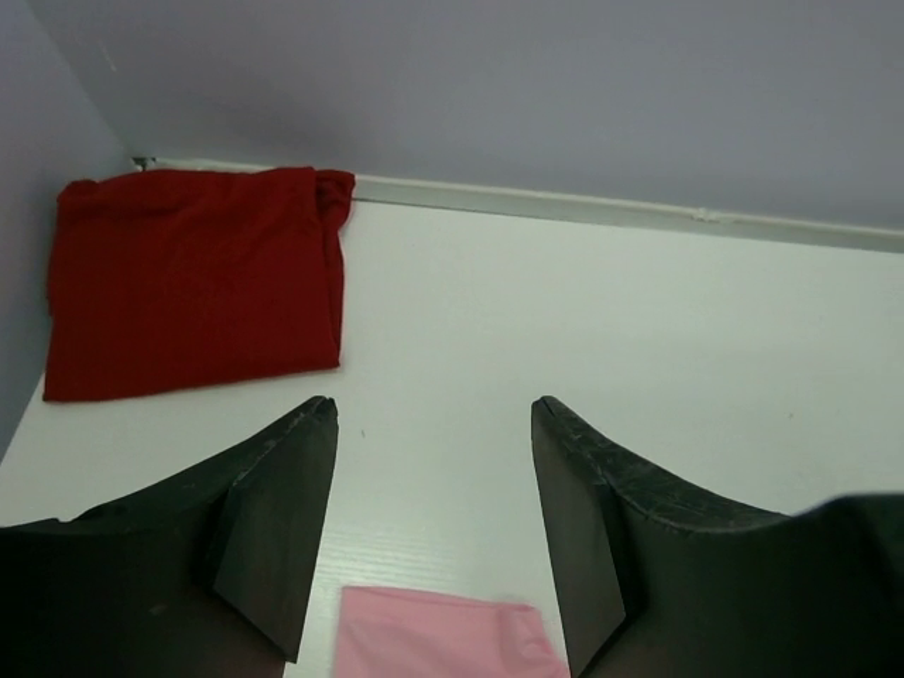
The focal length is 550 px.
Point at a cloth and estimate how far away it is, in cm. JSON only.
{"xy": [397, 632], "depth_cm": 38.2}
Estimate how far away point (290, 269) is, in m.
0.494
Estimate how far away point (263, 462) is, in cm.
9.6
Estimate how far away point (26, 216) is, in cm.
46.7
